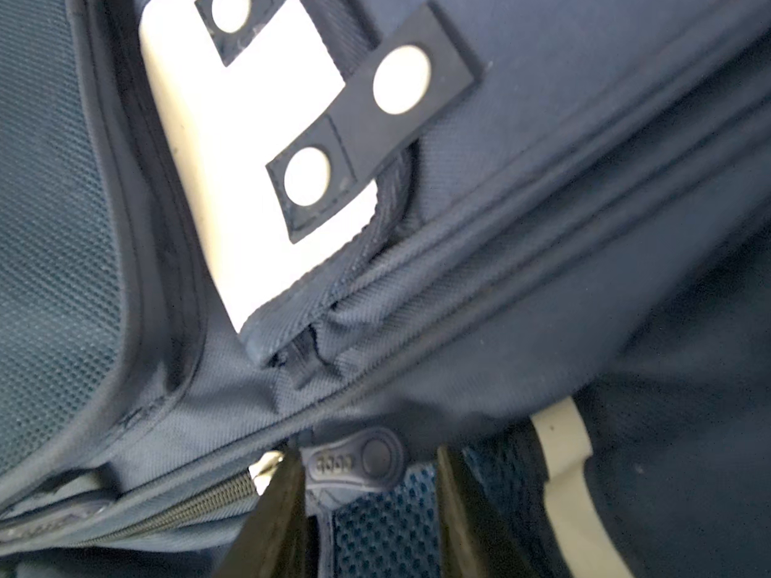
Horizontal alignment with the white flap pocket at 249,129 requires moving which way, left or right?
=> Easy: left.
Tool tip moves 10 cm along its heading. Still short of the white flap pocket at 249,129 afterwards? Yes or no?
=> no
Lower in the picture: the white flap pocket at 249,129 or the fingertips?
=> The fingertips are lower in the picture.
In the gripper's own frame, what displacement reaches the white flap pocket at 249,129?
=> It's 3.4 cm left, 5.9 cm up and 5.5 cm forward in the gripper's frame.
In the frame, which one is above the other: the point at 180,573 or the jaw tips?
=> In the frame, the jaw tips are above the point at 180,573.
